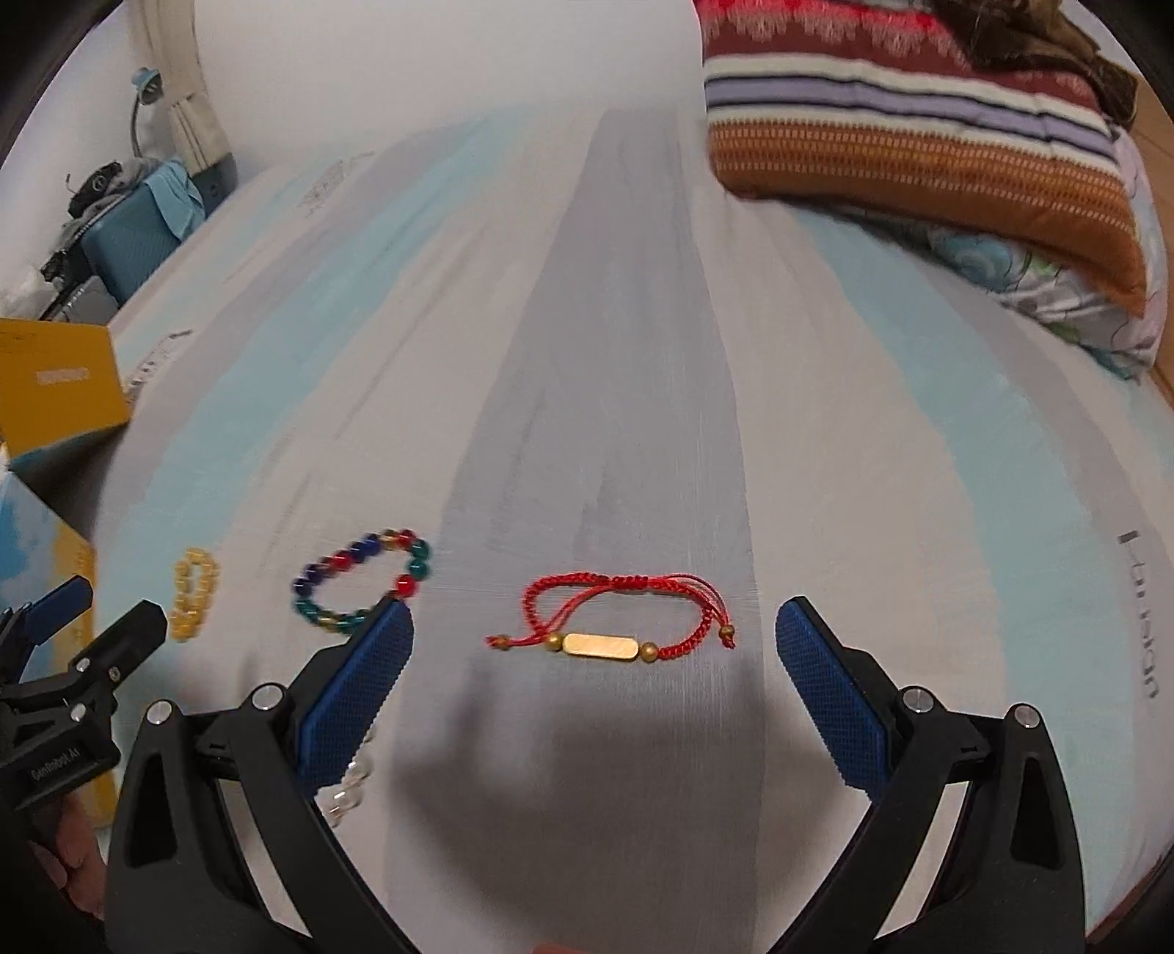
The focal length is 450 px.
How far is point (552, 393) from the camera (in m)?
0.265
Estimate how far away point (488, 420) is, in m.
0.252
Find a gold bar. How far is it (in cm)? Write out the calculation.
Position in the image: (577, 643)
Opposite edges: (563, 643), (638, 650)
Apparent span = sqrt((638 - 563)**2 + (650 - 643)**2) = 75 px
Real span ~ 3.0 cm
Distance = focal length * real span / apparent span = 450 * 3.0 / 75 = 18.0 cm
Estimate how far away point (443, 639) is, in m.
0.176
